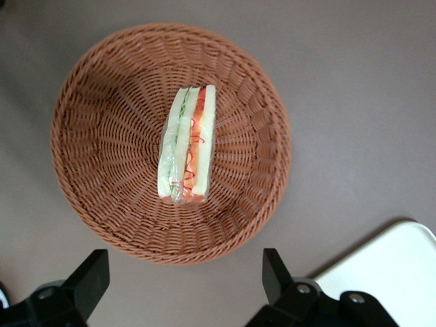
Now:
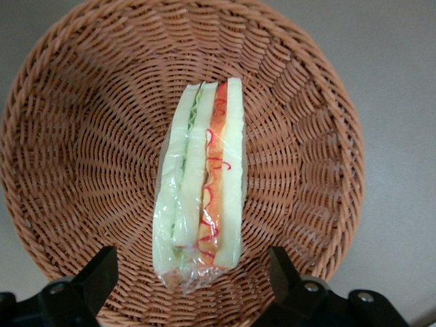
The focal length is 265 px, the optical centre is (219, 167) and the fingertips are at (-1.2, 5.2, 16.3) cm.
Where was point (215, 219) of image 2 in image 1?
[193, 168]
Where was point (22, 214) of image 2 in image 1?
[64, 173]
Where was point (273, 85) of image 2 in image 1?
[237, 90]
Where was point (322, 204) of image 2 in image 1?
[267, 171]
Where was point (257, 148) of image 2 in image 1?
[226, 132]
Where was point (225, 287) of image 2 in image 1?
[202, 229]
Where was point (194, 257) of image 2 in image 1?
[180, 190]
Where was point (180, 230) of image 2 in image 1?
[173, 172]
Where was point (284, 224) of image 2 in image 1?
[244, 186]
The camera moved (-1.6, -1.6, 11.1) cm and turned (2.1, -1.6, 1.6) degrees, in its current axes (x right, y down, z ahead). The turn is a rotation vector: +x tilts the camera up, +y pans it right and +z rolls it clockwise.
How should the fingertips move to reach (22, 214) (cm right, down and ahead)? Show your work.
Match in image 1: (64, 173)
Lens distortion: small
Corrected for the turn = (64, 173) rotated by (-2.1, 1.6, -1.6) degrees = (74, 187)
Disparity in x = 74 - 22 = 52 px
Pixels from centre = 74 - 219 = -145 px
Depth = (focal length * move right - pixels from centre * move ahead) / disparity = (265 * (-1.6) - (-145) * 11.1) / 52 = (-424 - (-1609.5)) / 52 = 1185.5 / 52 = 22.8 cm
Right of the camera ≈ -17.2 cm
Down from the camera ≈ 4.2 cm
From the fingertips = (right, down, depth) - fingertips = (-17.2, 4.2, 22.8) - (-1.2, 5.2, 16.3) = (-16.0, -1.0, 6.5) cm
Is that point where the fingertips would close? no
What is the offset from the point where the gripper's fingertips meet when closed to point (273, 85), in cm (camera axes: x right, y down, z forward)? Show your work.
Match in image 1: (237, 90)
Lens distortion: small
Corrected for the turn = (237, 90) rotated by (-2.1, 1.6, -1.6) degrees = (242, 100)
Disparity in x = 242 - 273 = -31 px
Pixels from centre = 242 - 219 = 23 px
Depth = (focal length * move right - pixels from centre * move ahead) / disparity = (265 * (-1.6) - 23 * 11.1) / (-31) = (-424 - 255.3) / (-31) = -679.3 / (-31) = 21.9 cm
Right of the camera = (x - centre x) * depth / focal length = (273 - 219) * 21.9 / 265 = 4.5 cm
Down from the camera = (y - centre y) * depth / focal length = (85 - 167) * 21.9 / 265 = -6.8 cm
From the fingertips = (right, down, depth) - fingertips = (4.5, -6.8, 21.9) - (-1.2, 5.2, 16.3) = (5.7, -12.0, 5.6) cm
Is that point where the fingertips would close? no
